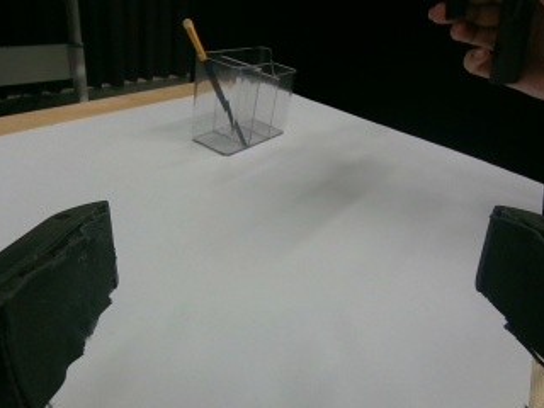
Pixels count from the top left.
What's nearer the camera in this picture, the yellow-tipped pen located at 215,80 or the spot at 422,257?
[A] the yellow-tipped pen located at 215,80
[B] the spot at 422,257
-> [B]
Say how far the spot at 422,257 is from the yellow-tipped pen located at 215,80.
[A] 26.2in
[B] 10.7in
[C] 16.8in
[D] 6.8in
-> [B]
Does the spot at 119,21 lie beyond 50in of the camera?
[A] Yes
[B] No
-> [A]
